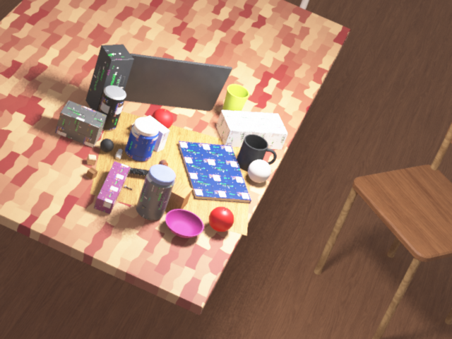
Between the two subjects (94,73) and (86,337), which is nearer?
(94,73)

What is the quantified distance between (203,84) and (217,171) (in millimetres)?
303

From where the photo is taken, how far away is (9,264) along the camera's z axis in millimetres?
4545

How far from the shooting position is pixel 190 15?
4.45m

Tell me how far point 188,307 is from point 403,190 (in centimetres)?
164.3

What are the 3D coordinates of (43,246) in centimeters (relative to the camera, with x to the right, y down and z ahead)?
(-65.4, 27.7, 466.6)

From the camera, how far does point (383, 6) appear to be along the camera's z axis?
689.0 centimetres

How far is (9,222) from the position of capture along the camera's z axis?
11.097 ft

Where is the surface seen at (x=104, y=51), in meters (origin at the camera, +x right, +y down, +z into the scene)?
(-0.351, -0.341, 3.752)

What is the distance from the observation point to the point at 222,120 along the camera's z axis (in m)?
3.93

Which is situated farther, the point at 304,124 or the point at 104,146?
the point at 304,124

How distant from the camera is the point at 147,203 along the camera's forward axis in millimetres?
3500

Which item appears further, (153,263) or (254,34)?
(254,34)

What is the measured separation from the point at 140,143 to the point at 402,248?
6.256 feet

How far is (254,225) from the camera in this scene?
5.12 m

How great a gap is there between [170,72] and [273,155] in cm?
39.3

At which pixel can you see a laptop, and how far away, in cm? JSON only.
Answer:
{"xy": [175, 82], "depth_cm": 390.2}

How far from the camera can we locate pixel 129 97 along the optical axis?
392.8 centimetres
